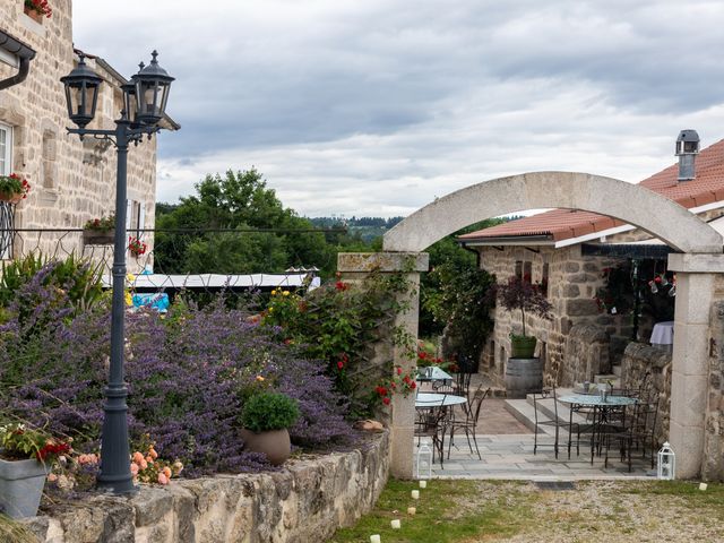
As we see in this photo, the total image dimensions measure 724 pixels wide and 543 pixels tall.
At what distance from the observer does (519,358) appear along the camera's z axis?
56.0 ft

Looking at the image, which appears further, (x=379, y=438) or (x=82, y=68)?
(x=379, y=438)

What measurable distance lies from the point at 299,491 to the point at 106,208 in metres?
10.0

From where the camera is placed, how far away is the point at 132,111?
17.4 ft

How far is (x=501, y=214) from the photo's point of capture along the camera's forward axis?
8.81 meters

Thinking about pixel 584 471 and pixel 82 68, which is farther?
pixel 584 471

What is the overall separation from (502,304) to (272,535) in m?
12.8

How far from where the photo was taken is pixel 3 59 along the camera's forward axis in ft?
27.1

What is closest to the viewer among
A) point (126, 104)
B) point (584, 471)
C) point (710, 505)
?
point (126, 104)

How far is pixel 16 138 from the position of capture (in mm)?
10875

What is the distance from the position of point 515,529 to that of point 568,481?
1.99 meters

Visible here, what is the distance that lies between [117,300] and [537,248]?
13149mm

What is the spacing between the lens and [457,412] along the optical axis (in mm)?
14773

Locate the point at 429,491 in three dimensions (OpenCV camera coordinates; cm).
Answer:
(68, 223, 870)

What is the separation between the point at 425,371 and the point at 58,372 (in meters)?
7.06

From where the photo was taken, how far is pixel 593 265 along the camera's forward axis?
15.5 metres

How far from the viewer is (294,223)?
144ft

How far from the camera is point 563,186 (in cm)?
899

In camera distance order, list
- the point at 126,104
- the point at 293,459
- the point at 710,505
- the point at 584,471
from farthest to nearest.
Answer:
the point at 584,471
the point at 710,505
the point at 293,459
the point at 126,104

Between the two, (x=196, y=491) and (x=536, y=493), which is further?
(x=536, y=493)

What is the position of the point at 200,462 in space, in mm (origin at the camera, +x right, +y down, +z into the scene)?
(-1140, 1348, 6066)

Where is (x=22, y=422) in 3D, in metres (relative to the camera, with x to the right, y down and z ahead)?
(-2.01, 0.89, 5.08)

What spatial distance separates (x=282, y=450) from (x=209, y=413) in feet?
2.09
